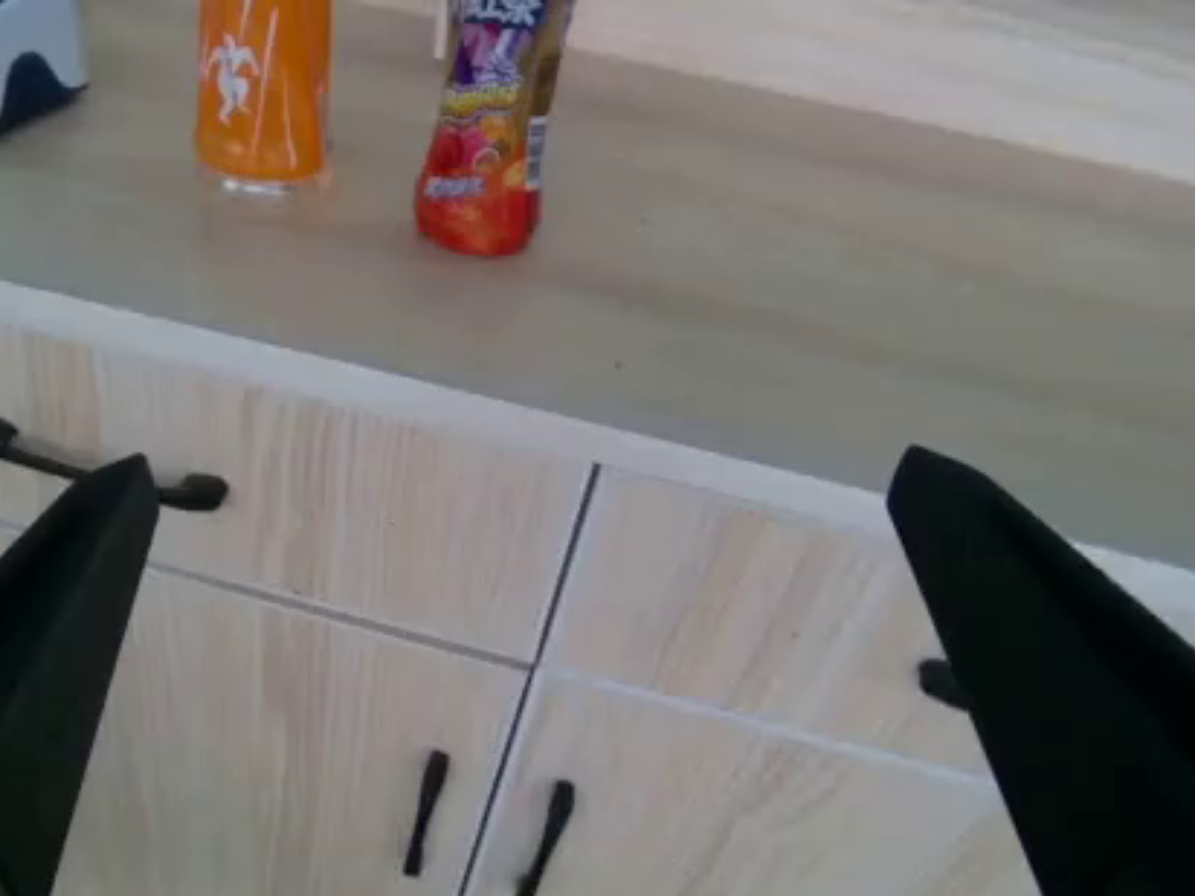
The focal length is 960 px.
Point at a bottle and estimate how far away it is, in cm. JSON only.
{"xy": [480, 178], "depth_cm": 44.7}
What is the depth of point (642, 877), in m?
0.62
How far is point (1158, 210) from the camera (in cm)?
66.9
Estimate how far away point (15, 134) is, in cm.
51.9
